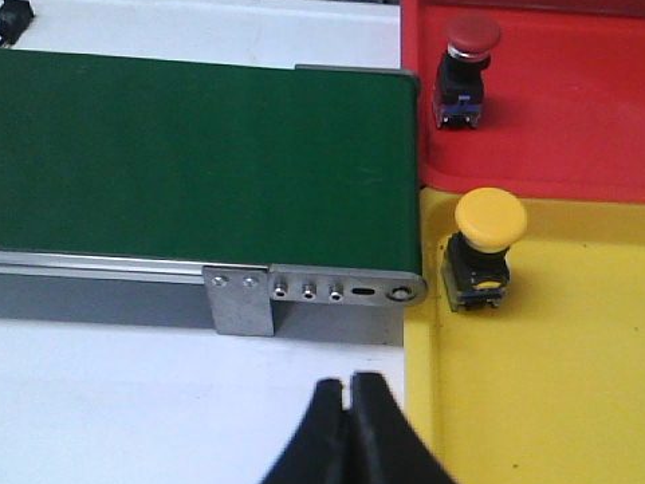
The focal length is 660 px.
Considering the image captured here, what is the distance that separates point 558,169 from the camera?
1.506 ft

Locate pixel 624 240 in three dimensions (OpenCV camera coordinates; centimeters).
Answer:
(19.3, -0.1, 41.9)

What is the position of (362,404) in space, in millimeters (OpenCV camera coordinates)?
(6, 24, 99)

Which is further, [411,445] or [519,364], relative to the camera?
[519,364]

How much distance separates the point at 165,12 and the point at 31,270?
0.300 meters

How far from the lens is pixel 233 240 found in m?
0.340

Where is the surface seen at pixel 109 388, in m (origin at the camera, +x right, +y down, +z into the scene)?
(-0.116, 0.080, 0.366)

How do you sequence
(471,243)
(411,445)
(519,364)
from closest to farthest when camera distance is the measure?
(411,445) < (471,243) < (519,364)

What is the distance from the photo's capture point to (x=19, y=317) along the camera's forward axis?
39.1 cm

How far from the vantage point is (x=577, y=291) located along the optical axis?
0.401m

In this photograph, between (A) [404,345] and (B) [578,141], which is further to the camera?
(B) [578,141]

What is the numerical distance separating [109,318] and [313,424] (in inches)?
12.71

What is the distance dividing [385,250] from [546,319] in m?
0.121

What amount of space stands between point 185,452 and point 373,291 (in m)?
0.128

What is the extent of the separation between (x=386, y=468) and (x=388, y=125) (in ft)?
1.066

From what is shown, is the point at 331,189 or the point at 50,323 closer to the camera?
the point at 331,189

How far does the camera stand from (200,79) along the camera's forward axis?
1.338 ft

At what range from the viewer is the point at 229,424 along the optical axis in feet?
1.163

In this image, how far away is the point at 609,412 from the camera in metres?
0.355

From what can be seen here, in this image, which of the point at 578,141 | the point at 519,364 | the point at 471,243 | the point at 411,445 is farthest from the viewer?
the point at 578,141

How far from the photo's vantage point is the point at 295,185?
14.24 inches

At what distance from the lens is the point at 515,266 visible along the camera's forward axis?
0.412 m

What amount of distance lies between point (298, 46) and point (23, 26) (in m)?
0.218
